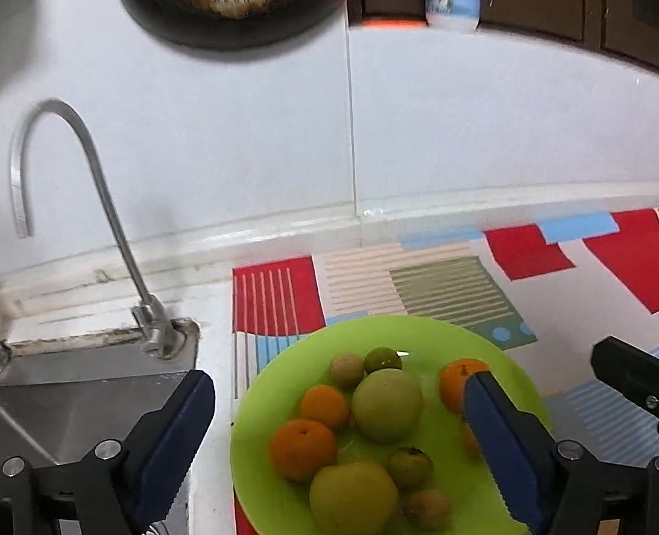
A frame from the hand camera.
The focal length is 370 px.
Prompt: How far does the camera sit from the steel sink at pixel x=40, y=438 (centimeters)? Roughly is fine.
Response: 26 centimeters

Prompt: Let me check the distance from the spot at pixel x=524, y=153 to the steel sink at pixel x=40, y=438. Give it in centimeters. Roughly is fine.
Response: 63 centimeters

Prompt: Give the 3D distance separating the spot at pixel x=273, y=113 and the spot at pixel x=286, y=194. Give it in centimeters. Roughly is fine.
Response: 9 centimeters

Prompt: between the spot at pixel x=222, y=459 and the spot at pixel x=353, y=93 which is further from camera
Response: The spot at pixel x=353, y=93

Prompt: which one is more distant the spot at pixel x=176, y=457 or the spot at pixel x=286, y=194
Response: The spot at pixel x=286, y=194

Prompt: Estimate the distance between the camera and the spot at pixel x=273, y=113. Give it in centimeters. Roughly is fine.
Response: 33 centimeters

